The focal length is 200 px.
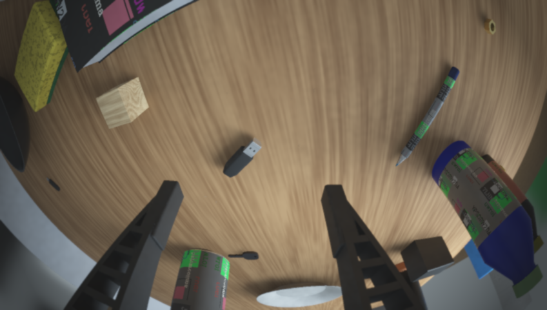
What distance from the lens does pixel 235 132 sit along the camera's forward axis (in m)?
0.15

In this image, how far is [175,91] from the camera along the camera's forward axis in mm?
126

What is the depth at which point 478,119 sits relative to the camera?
13.5cm

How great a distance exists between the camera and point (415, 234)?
0.839 feet

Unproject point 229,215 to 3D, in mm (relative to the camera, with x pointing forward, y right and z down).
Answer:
(205, -47, 64)

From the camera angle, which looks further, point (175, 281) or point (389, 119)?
point (175, 281)

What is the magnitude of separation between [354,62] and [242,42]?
0.242ft

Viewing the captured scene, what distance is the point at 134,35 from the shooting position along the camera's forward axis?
9.8 centimetres

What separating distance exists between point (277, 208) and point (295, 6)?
6.90 inches

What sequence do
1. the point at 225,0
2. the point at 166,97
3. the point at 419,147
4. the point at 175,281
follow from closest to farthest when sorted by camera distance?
the point at 225,0 < the point at 166,97 < the point at 419,147 < the point at 175,281

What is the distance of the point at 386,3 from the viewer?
0.09 metres

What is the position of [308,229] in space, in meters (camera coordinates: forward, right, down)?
(0.222, 0.040, 0.087)

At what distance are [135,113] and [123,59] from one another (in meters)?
0.04

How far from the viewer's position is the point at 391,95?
12.8 centimetres

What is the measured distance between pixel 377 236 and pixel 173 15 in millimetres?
331

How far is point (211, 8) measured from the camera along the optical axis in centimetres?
9.5

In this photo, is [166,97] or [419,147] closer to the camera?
[166,97]
